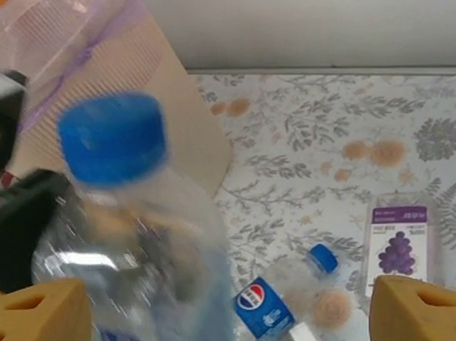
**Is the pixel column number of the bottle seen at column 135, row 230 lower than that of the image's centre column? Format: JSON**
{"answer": "yes"}

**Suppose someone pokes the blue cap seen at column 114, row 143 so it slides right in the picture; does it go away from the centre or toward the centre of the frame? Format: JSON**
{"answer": "toward the centre"}

